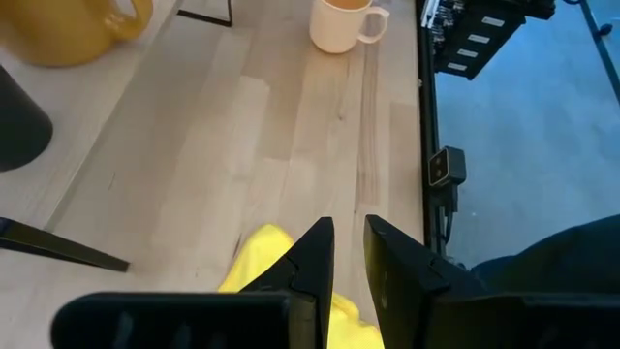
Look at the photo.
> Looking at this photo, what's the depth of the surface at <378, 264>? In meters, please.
0.076
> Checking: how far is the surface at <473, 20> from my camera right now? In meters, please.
0.683
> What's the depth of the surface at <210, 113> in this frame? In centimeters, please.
44.1
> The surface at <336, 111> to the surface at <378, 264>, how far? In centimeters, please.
42.2
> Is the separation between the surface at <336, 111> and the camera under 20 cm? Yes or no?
No.
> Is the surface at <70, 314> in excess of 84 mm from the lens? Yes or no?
No.
